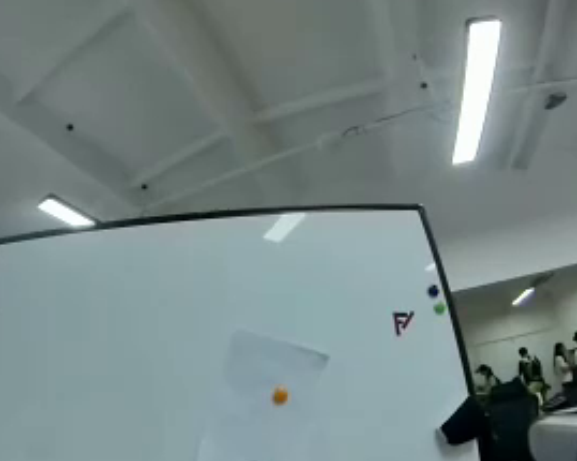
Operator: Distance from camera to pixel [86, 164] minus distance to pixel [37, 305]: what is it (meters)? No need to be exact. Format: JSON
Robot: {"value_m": 2.5}
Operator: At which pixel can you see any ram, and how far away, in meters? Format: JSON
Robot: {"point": null, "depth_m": null}
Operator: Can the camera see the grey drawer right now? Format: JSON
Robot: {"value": false}
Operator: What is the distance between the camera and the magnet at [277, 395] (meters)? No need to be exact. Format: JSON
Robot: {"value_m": 0.6}
